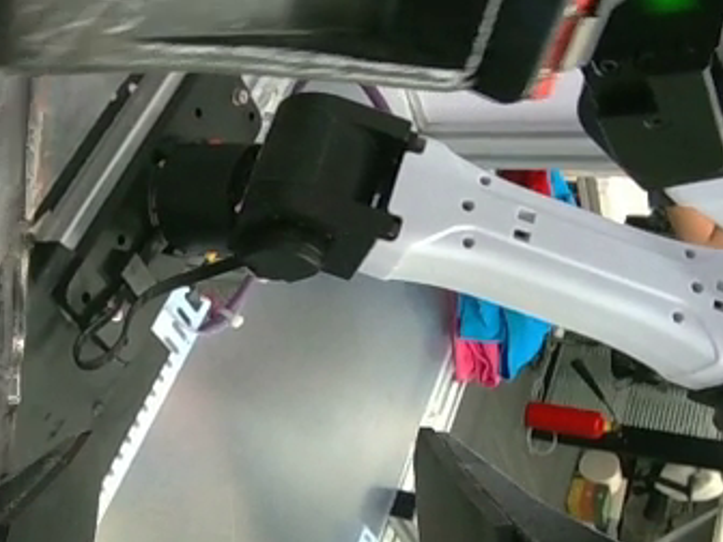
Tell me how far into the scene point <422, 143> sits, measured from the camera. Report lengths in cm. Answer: 42.5cm
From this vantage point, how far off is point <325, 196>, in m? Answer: 0.404m
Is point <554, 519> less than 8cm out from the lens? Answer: no
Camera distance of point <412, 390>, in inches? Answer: 34.1in
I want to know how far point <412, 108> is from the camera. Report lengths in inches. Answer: 30.6in
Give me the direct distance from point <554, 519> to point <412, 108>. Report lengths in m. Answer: 0.697m
